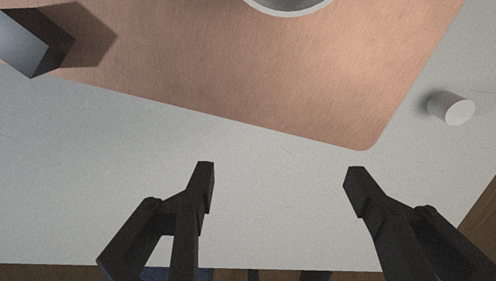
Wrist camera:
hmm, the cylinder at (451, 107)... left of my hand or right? Right.
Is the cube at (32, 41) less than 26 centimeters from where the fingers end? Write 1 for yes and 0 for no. 1
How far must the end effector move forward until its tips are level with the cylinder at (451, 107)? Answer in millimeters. 109 millimeters.
